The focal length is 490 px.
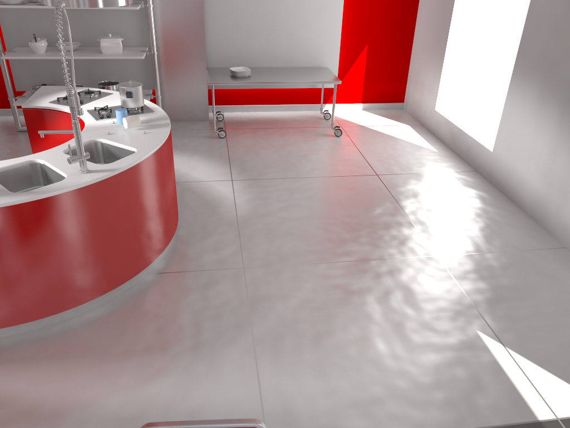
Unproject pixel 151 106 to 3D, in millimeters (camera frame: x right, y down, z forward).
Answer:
(-1094, -884, 4052)

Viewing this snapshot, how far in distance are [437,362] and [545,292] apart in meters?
1.16

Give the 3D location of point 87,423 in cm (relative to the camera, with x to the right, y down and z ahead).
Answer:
(-98, 103, 243)

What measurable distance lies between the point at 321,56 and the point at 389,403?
4.81 meters

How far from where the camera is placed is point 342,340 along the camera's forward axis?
2992 millimetres

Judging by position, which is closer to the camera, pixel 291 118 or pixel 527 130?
pixel 527 130

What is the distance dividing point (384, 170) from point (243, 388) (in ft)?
10.5

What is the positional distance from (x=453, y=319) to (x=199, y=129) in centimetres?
408

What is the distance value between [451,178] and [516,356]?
8.27ft

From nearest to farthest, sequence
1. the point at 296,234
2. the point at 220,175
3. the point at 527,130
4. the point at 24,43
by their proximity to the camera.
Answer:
the point at 296,234
the point at 527,130
the point at 220,175
the point at 24,43

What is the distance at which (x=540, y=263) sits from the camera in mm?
3778

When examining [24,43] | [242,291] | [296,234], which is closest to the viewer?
[242,291]

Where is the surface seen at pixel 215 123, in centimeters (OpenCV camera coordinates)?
(-82, -106, 582)

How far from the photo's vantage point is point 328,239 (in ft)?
13.1

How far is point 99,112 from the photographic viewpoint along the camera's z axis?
384 cm

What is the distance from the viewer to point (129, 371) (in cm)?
273

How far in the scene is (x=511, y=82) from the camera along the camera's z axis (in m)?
4.60

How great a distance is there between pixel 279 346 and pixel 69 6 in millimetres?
2698

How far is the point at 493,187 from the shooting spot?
4.95m

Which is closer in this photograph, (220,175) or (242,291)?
(242,291)

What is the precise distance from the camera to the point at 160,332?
9.85 ft

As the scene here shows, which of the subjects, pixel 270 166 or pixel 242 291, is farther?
pixel 270 166

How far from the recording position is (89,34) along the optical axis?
5811 millimetres
